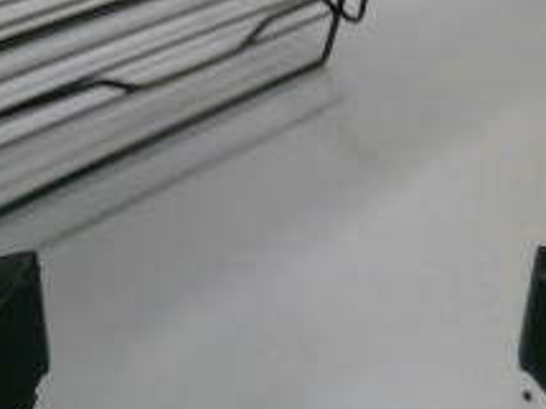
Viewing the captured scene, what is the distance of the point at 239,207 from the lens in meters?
0.229

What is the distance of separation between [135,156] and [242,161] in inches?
1.86

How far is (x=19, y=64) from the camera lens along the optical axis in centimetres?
27.2

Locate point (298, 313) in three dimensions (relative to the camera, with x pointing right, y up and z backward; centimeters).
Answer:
(0.9, -4.0, -19.9)

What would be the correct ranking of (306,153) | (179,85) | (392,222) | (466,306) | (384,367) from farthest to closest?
(179,85) → (306,153) → (392,222) → (466,306) → (384,367)

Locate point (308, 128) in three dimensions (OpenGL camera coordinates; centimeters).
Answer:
(1.6, 3.5, -26.4)

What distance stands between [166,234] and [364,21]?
0.624 ft

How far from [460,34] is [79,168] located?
0.229 meters

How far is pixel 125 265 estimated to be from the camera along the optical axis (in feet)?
0.668

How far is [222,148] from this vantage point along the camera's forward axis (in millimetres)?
250

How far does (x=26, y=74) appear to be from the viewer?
0.268 metres

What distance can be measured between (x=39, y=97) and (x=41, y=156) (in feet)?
0.117

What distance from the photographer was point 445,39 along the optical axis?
1.073ft

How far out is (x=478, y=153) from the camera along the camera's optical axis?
26.6 centimetres

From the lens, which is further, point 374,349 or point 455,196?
point 455,196

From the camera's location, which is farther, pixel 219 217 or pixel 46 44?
pixel 46 44

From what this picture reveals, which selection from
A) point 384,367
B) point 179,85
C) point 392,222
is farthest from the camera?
point 179,85

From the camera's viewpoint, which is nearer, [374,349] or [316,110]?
[374,349]

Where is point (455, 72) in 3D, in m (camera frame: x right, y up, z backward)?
(0.096, 0.070, -0.306)

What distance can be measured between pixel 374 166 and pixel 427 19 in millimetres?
133

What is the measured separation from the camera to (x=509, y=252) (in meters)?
0.229

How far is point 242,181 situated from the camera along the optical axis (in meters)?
0.238
